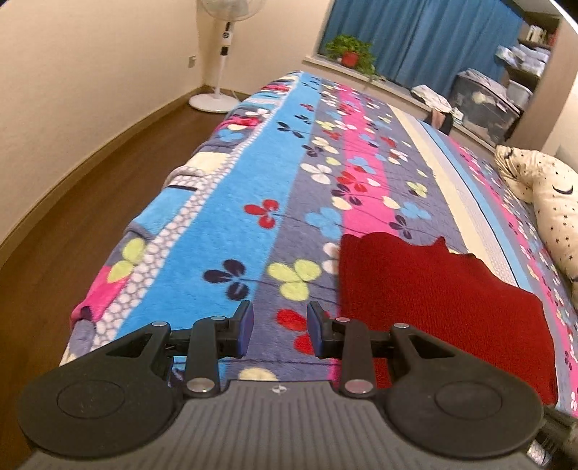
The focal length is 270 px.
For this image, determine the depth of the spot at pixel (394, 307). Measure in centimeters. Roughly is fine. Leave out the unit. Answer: 30
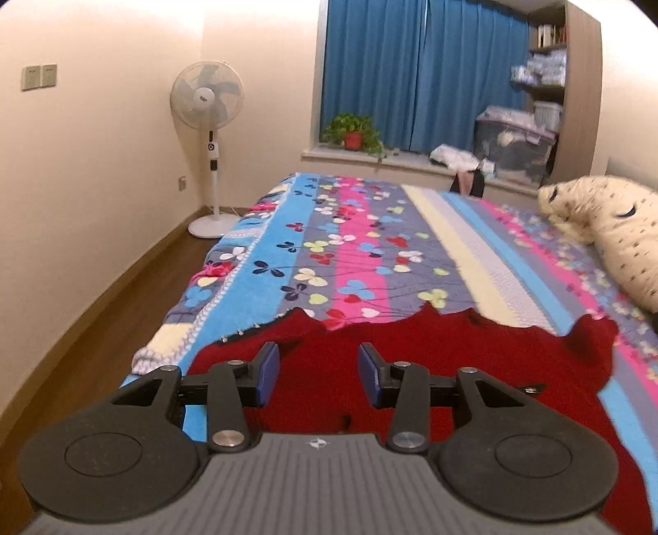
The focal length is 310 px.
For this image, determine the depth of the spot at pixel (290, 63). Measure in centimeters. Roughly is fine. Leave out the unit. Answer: 235
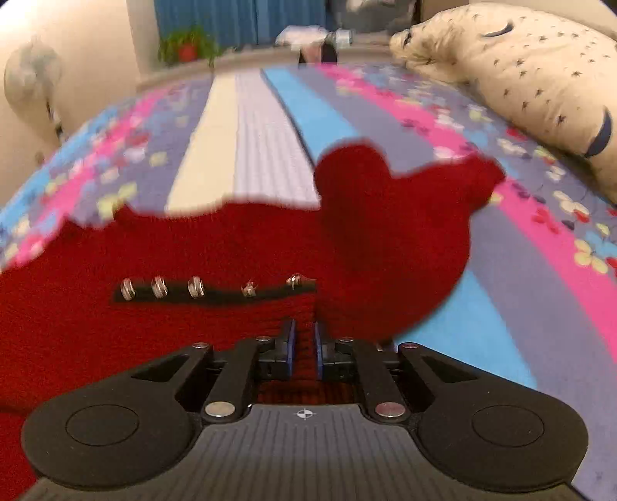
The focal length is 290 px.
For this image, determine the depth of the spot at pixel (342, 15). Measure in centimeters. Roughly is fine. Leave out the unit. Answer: 149
